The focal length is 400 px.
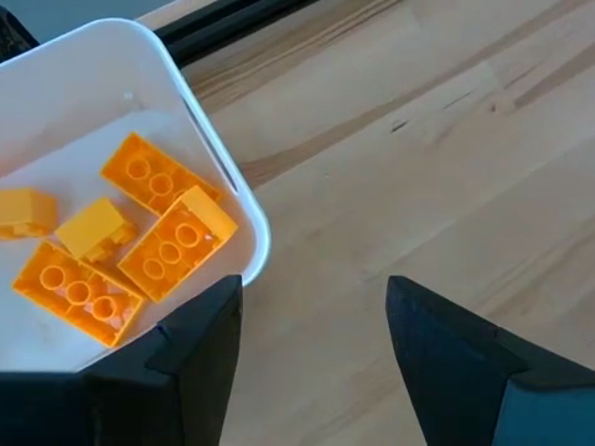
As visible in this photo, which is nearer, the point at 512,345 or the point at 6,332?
the point at 512,345

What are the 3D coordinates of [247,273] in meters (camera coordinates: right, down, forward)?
(-0.023, 0.023, 0.183)

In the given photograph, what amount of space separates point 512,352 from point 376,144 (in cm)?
22.1

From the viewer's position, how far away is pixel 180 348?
0.213 ft

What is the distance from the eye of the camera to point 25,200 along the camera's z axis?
0.21m

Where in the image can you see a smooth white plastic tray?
[210, 162]

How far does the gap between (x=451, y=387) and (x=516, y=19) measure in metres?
0.32

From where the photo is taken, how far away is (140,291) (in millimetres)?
222

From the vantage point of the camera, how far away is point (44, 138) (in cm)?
23.1

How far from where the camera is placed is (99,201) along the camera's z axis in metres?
0.21

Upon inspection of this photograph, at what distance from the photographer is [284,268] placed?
0.26 metres

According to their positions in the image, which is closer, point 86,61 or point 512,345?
point 512,345

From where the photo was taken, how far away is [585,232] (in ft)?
0.95

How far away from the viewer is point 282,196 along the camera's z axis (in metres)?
0.26

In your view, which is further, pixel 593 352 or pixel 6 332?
pixel 593 352

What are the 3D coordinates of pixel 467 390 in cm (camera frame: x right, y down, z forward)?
(3.0, 3.0, 7.1)

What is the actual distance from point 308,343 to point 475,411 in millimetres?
189

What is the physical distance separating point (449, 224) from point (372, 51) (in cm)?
13.2
